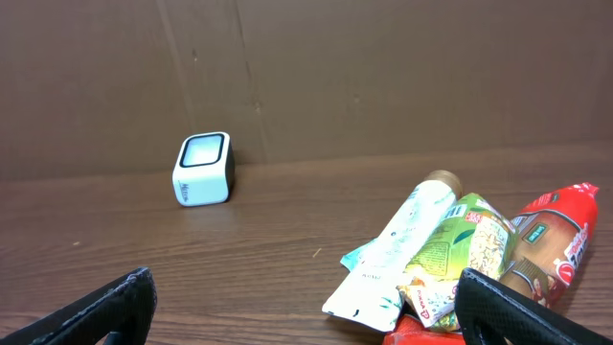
In the left-right direction, how far is the green packet located at <473, 238> from the fingers? Use a full sentence.

The left-right offset of the green packet located at <473, 238> with respect to the end effector is 5.5 inches to the right.

how far forward along the approach axis is the green packet located at <473, 238> relative to the finger tips
Use a full sentence.

The forward distance from the fingertips along the gripper's axis to the green packet located at <473, 238> is 5.4 inches.

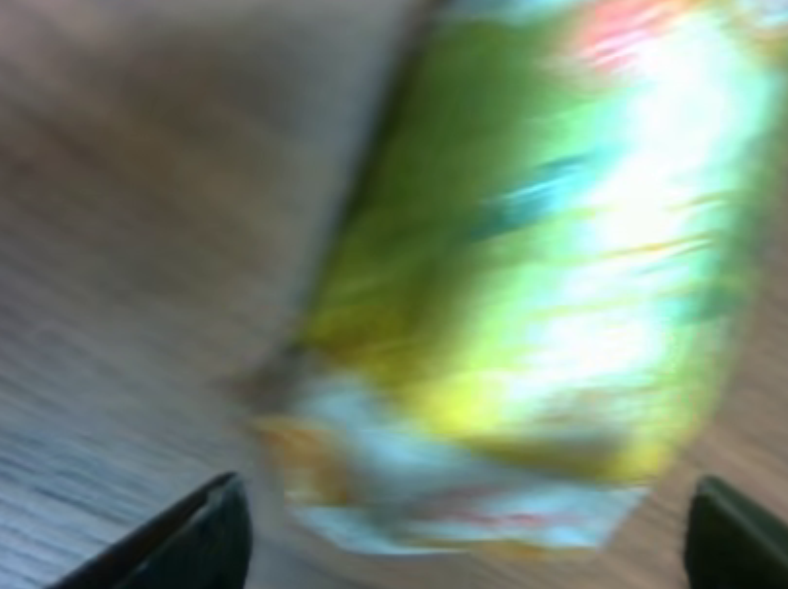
In the left-right direction, how far is the green packet located at <434, 463> from the fingers? Use a full sentence.

The left-right offset of the green packet located at <434, 463> with respect to the end effector is 0.2 inches to the left.

how far forward along the approach axis is the green packet located at <434, 463> relative to the finger tips
Use a full sentence.

The forward distance from the fingertips along the gripper's axis to the green packet located at <434, 463> is 0.7 inches.

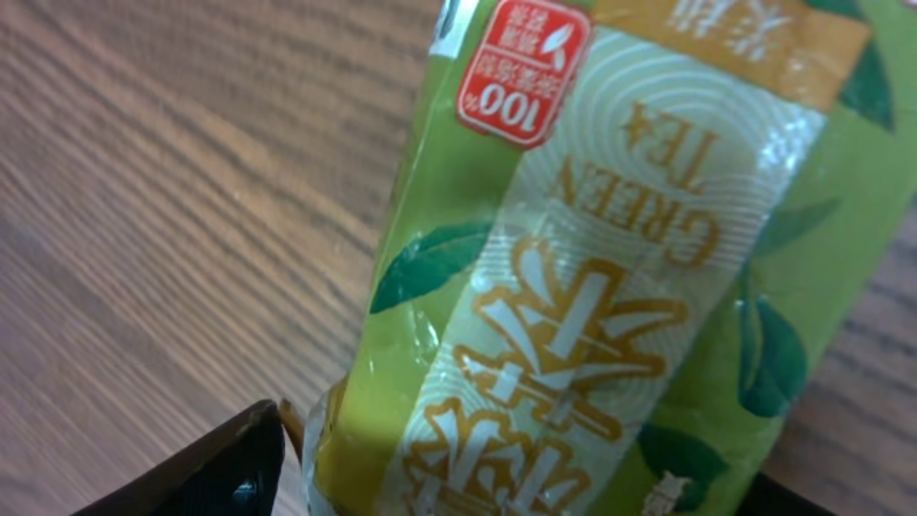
In the left-right direction, how far is the green packet located at <664, 338> from the fingers? Use a full sentence.

The left-right offset of the green packet located at <664, 338> with respect to the end effector is 1.0 inches to the right.

